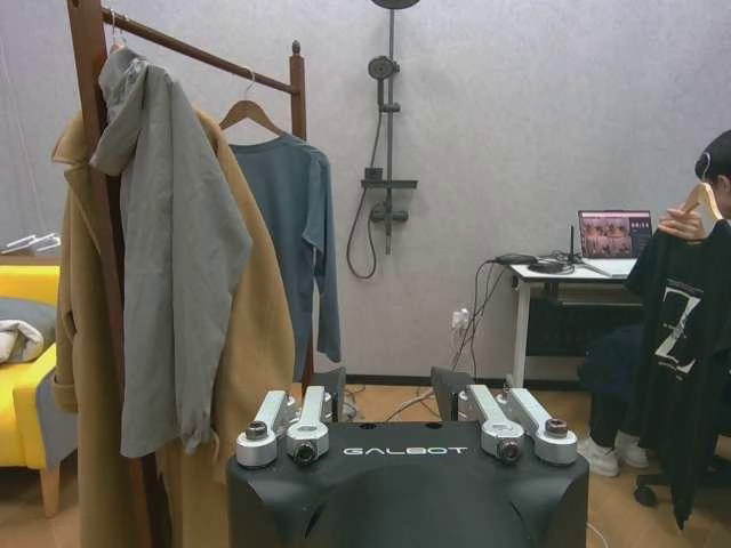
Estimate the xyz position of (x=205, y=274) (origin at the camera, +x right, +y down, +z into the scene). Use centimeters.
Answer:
(-25.8, -1.0, 70.8)

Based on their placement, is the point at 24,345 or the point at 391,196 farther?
the point at 391,196

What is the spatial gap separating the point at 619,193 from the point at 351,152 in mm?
1363

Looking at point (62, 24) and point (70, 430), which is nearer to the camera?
point (70, 430)

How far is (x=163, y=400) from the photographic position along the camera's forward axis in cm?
77.0

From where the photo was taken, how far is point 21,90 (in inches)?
91.69

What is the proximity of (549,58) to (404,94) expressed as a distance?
0.707 metres

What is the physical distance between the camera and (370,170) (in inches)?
86.05

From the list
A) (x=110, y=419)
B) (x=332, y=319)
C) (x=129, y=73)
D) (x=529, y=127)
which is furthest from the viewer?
(x=529, y=127)

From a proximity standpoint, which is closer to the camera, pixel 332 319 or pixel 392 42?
pixel 332 319

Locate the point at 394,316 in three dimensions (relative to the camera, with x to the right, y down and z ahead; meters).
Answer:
(0.142, 0.195, 2.447)

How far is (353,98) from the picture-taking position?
2236 millimetres

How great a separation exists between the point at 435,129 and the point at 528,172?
0.512m

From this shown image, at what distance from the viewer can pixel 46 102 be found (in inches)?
92.02

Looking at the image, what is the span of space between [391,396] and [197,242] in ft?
6.144

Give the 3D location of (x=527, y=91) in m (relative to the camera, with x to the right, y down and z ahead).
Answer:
(0.770, -0.919, 2.172)

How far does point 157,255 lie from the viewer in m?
0.738

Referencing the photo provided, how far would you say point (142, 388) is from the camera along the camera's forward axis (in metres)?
0.747

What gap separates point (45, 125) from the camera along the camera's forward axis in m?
2.363

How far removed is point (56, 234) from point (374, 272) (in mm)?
1772

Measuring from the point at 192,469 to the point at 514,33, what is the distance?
2.248 meters

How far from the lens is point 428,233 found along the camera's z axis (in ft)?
7.694

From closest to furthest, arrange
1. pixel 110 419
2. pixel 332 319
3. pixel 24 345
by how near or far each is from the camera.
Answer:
1. pixel 110 419
2. pixel 332 319
3. pixel 24 345
